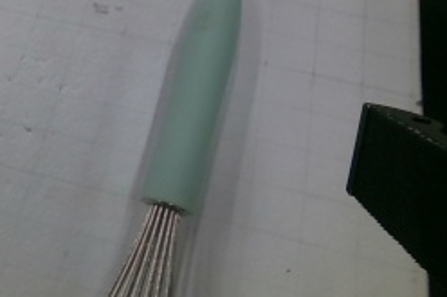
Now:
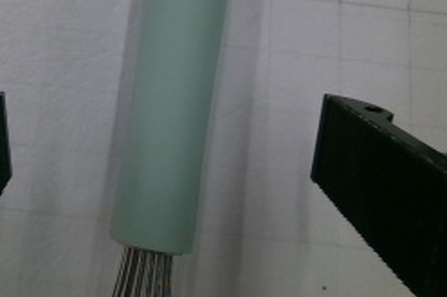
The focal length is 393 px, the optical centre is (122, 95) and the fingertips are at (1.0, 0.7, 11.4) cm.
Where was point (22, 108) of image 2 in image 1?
[89, 117]
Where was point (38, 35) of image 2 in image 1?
[105, 71]
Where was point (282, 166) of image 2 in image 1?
[263, 179]
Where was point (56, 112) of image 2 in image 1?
[111, 122]
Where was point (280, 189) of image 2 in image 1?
[260, 195]
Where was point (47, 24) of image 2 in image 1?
[112, 65]
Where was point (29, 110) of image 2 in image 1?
[93, 119]
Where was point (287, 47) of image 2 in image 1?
[274, 100]
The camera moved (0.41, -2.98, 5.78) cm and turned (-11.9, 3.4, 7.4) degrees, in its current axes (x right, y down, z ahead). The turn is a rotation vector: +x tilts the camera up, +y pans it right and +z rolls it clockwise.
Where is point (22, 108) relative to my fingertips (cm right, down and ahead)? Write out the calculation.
Match in image 1: (89, 117)
Lens distortion: small
With the camera's turn undone = (89, 117) rotated by (11.9, -3.4, -7.4) degrees = (63, 41)
Disparity in y = 41 - 108 = -67 px
Pixels from centre = 41 - 95 = -54 px
Depth = (focal length * move down - pixels from centre * move ahead) / disparity = (393 * (-2.98) - (-54) * 5.78) / (-67) = (-1171.14 - (-312.12)) / (-67) = -859.02 / (-67) = 12.8 cm
Right of the camera = (x - centre x) * depth / focal length = (22 - 122) * 12.8 / 393 = -3.3 cm
Down from the camera = (y - centre y) * depth / focal length = (108 - 95) * 12.8 / 393 = 0.4 cm
From the fingertips = (right, down, depth) - fingertips = (-3.3, 0.4, 12.8) - (1.0, 0.7, 11.4) = (-4.3, -0.3, 1.4) cm
Would closing now pinch that exact spot? maybe
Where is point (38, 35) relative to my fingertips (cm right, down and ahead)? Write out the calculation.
Match in image 1: (105, 71)
Lens distortion: small
With the camera's turn undone = (105, 71) rotated by (11.9, -3.4, -7.4) degrees = (72, -9)
Disparity in y = -9 - 35 = -44 px
Pixels from centre = -9 - 95 = -104 px
Depth = (focal length * move down - pixels from centre * move ahead) / disparity = (393 * (-2.98) - (-104) * 5.78) / (-44) = (-1171.14 - (-601.12)) / (-44) = -570.02 / (-44) = 13.0 cm
Right of the camera = (x - centre x) * depth / focal length = (38 - 122) * 13.0 / 393 = -2.8 cm
Down from the camera = (y - centre y) * depth / focal length = (35 - 95) * 13.0 / 393 = -2.0 cm
From the fingertips = (right, down, depth) - fingertips = (-2.8, -2.0, 13.0) - (1.0, 0.7, 11.4) = (-3.8, -2.7, 1.6) cm
Would closing now pinch that exact spot? no
